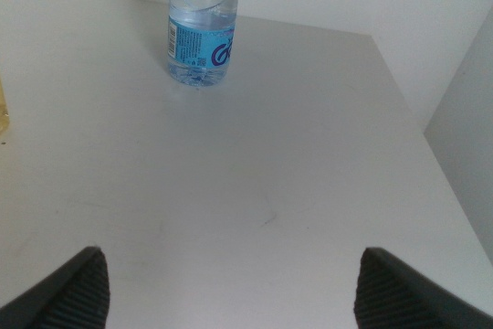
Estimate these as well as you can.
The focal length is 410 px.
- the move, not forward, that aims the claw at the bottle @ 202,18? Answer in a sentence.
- Slide 17 mm to the left and 68 mm up.
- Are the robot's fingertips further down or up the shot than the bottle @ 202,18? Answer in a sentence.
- In the shot, the robot's fingertips appear further down.
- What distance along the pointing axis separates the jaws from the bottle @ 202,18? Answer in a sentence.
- I'd say 298 mm.
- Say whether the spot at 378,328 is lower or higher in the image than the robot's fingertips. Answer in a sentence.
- In the image, the spot at 378,328 appears lower than the robot's fingertips.
